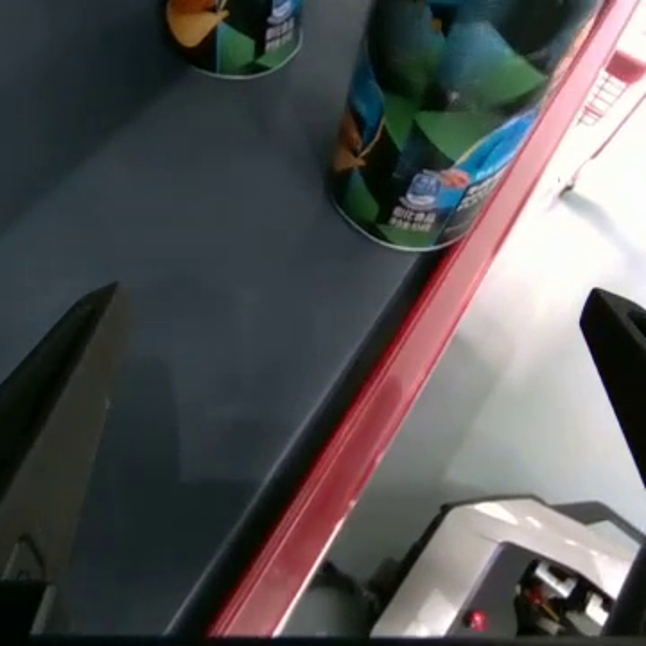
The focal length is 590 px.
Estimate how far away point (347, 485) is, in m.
0.216
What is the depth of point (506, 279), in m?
1.394
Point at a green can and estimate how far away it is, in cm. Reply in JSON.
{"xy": [462, 56], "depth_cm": 15.9}
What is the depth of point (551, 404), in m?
1.267
